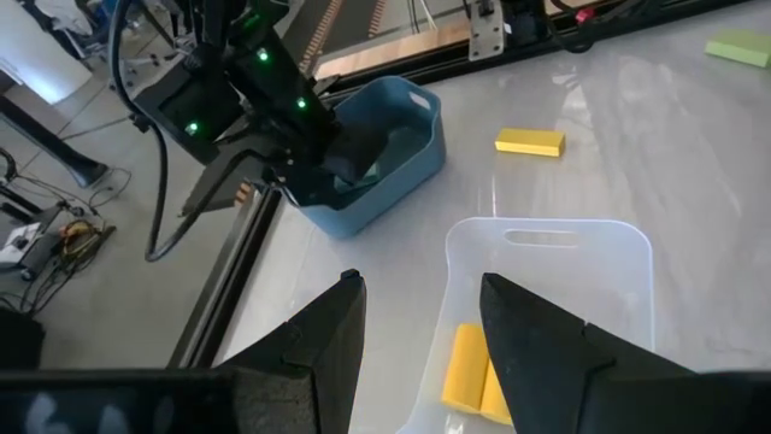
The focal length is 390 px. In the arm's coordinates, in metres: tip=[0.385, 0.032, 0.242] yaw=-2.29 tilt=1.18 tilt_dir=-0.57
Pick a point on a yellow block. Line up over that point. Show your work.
Yellow block: pixel (539, 142)
Where the gripper would land: below the picture
Gap right in the picture ~ 0.095 m
Gap up in the picture ~ 0.303 m
Picture right, in the arm's axes = (cos(yaw), sin(yaw)) = (cos(-2.29), sin(-2.29)) = (-0.659, -0.752)
Picture up, in the arm's axes = (-sin(yaw), cos(yaw)) = (0.752, -0.659)
Move = gap right * picture right + gap up * picture up = 0.095 * (-0.659, -0.752) + 0.303 * (0.752, -0.659) = (0.165, -0.271) m
Goal = tip + move = (0.385, 0.032) + (0.165, -0.271) = (0.550, -0.239) m
Distance to move = sqrt(0.165**2 + (-0.271)**2) = 0.317 m
Already lined up (within 0.02 m)? 0.317 >= 0.02, so no
